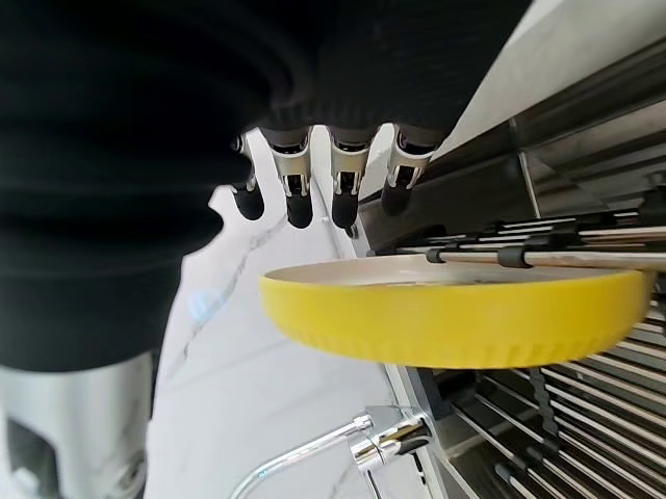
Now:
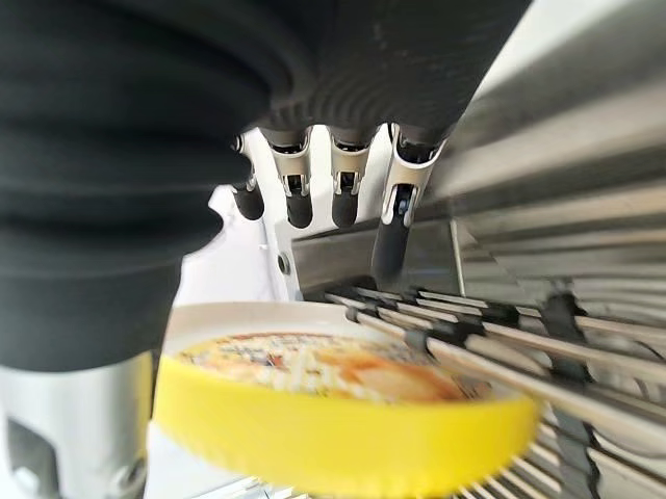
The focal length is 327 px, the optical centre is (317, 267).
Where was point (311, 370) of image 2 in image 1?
hidden
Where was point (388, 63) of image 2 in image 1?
on the gripper
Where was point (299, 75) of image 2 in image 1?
on the gripper
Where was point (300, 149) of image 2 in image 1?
on the gripper
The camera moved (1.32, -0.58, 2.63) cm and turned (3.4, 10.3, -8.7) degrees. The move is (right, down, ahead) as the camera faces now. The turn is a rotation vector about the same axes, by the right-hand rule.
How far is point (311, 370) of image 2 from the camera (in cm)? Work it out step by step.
Match in image 1: hidden, so can't triangulate
Depth ≈ 14.8 cm
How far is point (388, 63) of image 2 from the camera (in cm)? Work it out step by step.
Match in image 1: it moves with the camera, so can't triangulate
Depth ≈ 6.1 cm
